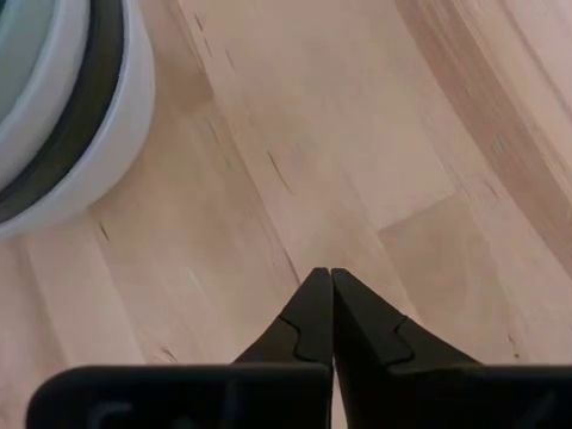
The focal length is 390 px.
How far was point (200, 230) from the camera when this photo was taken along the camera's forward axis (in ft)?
0.688

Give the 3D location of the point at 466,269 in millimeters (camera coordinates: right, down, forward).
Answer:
(91, 28, 191)

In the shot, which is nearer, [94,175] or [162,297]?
[94,175]

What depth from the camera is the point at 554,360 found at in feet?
0.595

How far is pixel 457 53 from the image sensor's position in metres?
0.203

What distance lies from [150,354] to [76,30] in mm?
155

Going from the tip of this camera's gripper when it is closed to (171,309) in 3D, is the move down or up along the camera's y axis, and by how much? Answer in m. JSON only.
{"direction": "down", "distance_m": 0.031}

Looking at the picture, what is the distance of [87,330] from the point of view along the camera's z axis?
21.1 centimetres

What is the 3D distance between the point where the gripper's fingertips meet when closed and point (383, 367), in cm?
4.9

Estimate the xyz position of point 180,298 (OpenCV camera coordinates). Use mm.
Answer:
(-56, 45, 207)

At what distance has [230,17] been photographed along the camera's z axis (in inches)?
8.71

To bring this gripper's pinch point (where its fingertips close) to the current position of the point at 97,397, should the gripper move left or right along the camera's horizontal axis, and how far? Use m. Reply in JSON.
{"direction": "left", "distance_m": 0.031}

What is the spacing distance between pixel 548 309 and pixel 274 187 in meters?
0.150

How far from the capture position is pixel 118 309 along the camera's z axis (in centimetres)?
21.1

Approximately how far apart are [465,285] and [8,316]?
24.7cm

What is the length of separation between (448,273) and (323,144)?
93 millimetres

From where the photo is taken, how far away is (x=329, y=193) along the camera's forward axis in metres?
0.203

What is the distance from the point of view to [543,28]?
0.199 metres

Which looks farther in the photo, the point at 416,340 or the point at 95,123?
the point at 95,123

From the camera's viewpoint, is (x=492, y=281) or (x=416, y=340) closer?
(x=416, y=340)

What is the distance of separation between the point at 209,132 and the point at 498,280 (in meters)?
0.170

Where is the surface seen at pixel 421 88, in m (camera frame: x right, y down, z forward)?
(0.072, -0.067, 0.203)

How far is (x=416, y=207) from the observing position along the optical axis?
19.7 centimetres

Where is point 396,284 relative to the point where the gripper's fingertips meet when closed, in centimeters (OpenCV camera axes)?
(4.2, 1.6, 8.6)

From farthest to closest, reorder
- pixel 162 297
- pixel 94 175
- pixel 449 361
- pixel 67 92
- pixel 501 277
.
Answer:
1. pixel 162 297
2. pixel 501 277
3. pixel 94 175
4. pixel 67 92
5. pixel 449 361

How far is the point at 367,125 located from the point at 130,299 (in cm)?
15.8

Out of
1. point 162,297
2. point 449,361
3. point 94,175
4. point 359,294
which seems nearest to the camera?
point 449,361
